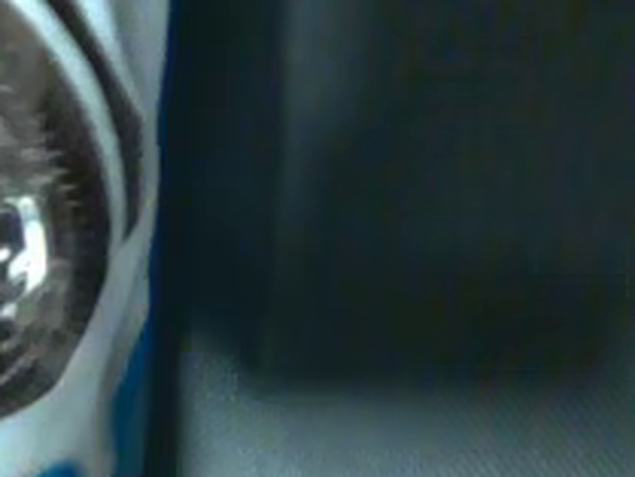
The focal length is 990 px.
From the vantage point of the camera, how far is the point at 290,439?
0.118 metres

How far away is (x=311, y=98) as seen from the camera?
11.1 cm

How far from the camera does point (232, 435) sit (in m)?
0.118

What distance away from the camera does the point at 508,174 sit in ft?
0.364

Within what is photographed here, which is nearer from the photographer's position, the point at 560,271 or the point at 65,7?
the point at 65,7

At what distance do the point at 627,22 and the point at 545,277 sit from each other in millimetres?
29

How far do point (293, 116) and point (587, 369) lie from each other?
0.143 ft

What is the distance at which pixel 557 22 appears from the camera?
0.355 feet

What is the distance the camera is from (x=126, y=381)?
0.089 metres

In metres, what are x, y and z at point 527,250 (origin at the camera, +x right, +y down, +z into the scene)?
(0.023, 0.001, 0.112)

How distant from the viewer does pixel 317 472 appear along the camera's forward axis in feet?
0.388

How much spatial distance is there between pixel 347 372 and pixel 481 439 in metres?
0.017

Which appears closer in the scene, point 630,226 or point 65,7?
point 65,7

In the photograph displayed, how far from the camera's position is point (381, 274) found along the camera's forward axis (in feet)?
0.372

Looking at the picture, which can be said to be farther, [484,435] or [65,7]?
[484,435]

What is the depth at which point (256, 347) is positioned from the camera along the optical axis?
0.379ft

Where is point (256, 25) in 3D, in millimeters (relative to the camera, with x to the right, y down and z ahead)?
(-7, -24, 110)

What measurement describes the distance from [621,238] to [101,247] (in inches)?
2.32

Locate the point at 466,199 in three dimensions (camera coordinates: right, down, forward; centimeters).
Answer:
(1.6, -0.4, 11.2)
